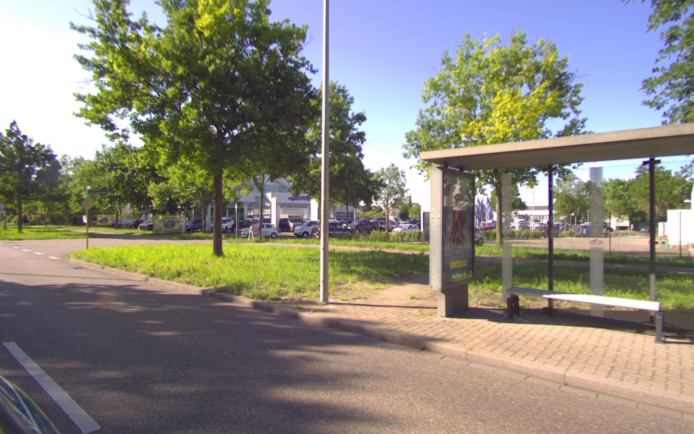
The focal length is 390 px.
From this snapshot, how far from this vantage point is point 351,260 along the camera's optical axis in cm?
1291

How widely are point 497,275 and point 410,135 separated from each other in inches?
390

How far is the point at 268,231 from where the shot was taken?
38.6 meters

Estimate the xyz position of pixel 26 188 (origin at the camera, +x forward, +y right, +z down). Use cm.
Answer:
(3662, -3123, -273)

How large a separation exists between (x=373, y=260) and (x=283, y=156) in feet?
14.7

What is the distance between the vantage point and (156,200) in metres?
40.7

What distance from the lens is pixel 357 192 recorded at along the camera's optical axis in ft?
81.3

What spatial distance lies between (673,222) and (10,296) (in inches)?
2008

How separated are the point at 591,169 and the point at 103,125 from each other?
11952 mm

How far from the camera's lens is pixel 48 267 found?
12881 millimetres

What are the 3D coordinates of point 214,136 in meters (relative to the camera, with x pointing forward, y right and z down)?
(11.01, -3.80, -2.26)

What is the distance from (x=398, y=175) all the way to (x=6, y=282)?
2863 cm

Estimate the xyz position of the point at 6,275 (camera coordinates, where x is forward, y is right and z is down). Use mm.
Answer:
(10791, -9766, 1625)

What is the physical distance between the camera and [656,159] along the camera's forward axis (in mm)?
5504

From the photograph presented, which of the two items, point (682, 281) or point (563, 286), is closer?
point (563, 286)

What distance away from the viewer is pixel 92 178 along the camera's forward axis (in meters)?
48.2

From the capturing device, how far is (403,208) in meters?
34.5

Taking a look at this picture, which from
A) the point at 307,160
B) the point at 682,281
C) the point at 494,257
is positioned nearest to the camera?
the point at 682,281

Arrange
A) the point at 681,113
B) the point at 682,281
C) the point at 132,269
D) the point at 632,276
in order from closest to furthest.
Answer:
the point at 681,113 → the point at 682,281 → the point at 632,276 → the point at 132,269

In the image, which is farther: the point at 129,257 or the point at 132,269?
the point at 129,257

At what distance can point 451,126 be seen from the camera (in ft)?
49.7

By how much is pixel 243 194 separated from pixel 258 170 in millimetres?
11952
